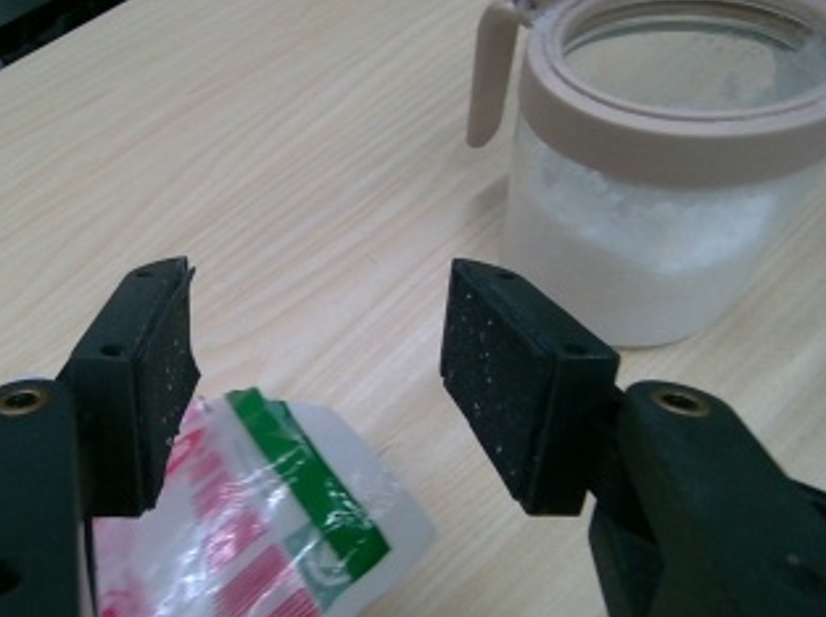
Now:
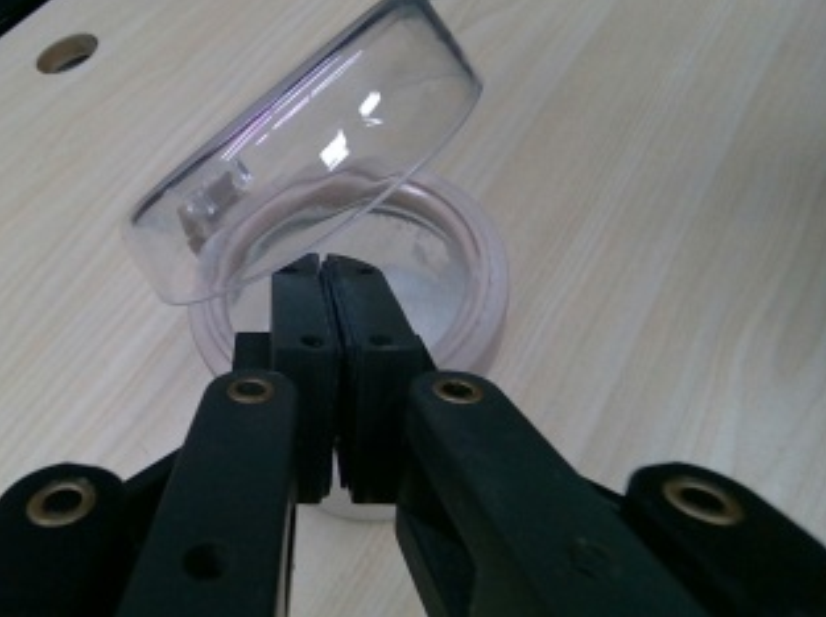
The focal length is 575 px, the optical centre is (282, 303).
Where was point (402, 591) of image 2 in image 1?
hidden
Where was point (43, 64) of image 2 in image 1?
out of view
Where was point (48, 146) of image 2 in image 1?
[289, 21]
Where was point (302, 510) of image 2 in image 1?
hidden
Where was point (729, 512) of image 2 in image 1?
on the gripper
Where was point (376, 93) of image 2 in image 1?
out of view
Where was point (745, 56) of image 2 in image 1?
out of view
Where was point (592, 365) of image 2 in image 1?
out of view
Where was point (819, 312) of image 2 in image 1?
out of view
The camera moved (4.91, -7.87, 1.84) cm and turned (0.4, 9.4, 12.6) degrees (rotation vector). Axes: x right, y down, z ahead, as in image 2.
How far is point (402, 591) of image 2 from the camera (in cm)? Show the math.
Match in image 1: hidden, so can't triangulate
Depth ≈ 18.3 cm
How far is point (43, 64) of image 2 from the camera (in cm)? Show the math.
Match in image 1: out of view, so can't triangulate
Depth ≈ 43.5 cm
